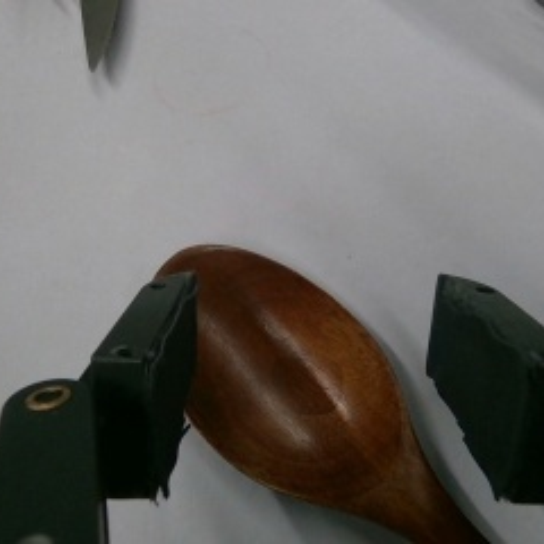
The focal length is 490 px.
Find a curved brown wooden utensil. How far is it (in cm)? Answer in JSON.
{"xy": [295, 406], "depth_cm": 8.6}
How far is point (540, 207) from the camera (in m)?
0.123
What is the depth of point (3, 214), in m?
0.150
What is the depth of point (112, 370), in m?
0.064
